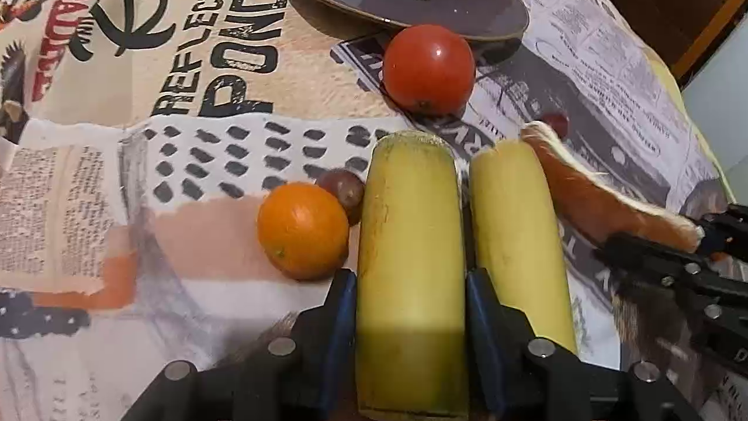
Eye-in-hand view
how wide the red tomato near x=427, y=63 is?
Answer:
roughly 4.6 cm
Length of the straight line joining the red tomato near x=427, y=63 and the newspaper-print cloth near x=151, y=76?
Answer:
roughly 16.2 cm
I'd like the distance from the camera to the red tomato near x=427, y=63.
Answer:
roughly 16.3 cm
